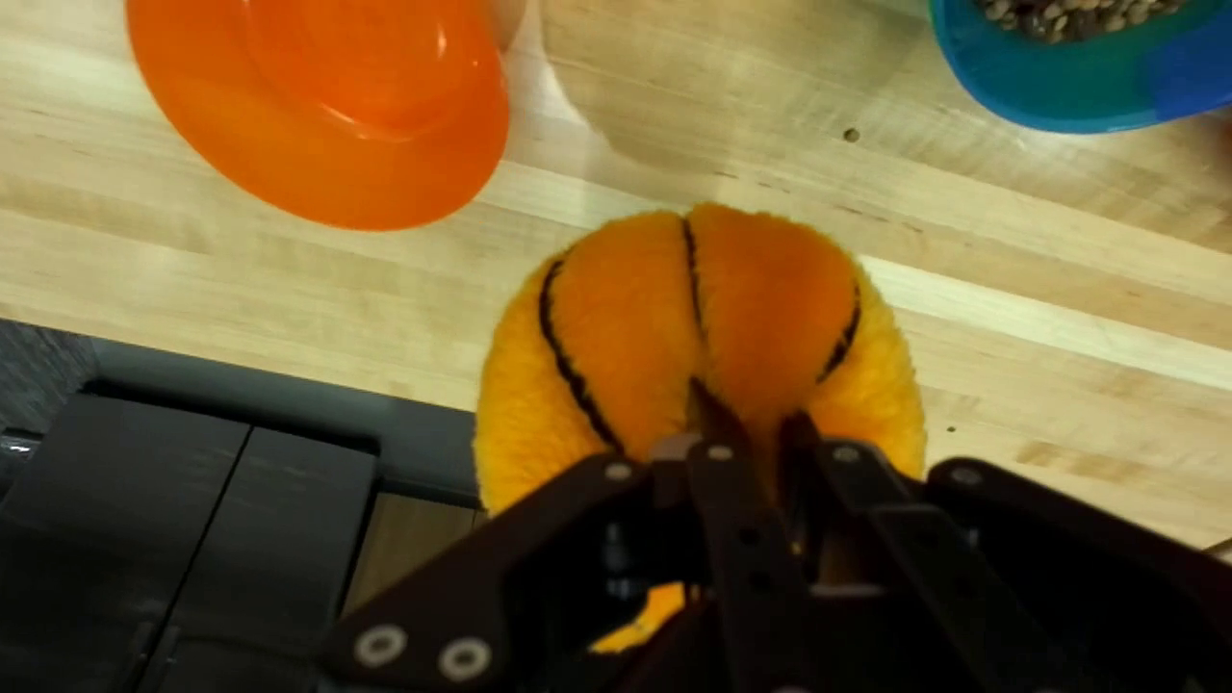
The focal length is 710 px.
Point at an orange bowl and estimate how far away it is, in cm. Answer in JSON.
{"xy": [385, 164], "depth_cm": 28.7}
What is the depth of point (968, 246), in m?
0.33
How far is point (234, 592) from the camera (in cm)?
208.9
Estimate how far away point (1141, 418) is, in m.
0.42
